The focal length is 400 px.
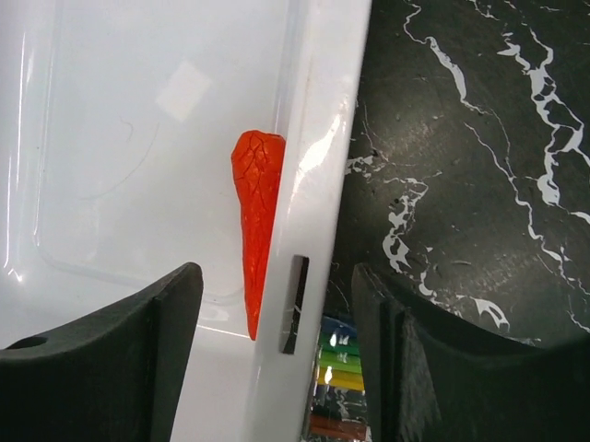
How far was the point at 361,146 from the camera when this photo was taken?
28.0cm

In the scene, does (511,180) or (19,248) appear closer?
(511,180)

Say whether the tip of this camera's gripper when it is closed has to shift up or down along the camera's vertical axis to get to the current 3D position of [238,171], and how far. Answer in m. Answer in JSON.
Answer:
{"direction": "up", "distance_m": 0.051}

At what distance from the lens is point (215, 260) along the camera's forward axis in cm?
30.4

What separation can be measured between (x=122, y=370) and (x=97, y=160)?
0.923ft

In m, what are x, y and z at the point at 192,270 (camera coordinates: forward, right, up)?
(0.142, -0.036, -0.017)

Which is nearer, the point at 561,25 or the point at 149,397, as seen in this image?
the point at 149,397

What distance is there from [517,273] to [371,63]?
0.174 metres

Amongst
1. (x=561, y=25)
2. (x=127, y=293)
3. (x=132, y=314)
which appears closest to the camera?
(x=132, y=314)

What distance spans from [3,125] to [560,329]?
1.472 feet

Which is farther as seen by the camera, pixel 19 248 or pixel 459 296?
pixel 19 248

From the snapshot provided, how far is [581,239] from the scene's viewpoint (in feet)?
0.836

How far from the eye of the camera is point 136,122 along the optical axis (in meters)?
0.313

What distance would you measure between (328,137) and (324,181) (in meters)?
0.015

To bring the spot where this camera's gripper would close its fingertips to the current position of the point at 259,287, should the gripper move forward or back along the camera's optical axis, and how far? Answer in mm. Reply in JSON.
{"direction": "forward", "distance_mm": 127}

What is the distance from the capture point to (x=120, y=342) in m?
0.080

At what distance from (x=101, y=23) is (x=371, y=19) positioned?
0.210m

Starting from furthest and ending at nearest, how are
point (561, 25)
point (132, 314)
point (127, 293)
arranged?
1. point (127, 293)
2. point (561, 25)
3. point (132, 314)

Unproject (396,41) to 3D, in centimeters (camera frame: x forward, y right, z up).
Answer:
(27.3, 7.0, 12.3)

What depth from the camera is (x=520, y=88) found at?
0.259 m

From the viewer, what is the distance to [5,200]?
340 millimetres

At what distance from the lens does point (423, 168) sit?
273 millimetres

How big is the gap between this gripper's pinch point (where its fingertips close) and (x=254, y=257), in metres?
0.126

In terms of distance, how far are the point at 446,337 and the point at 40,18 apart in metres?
0.392

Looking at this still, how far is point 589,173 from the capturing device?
253 millimetres

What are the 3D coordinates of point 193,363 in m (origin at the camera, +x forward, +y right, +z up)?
(0.312, -0.080, -0.112)

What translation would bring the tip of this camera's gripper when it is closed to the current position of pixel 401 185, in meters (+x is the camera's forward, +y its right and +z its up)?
(0.127, 0.081, 0.043)
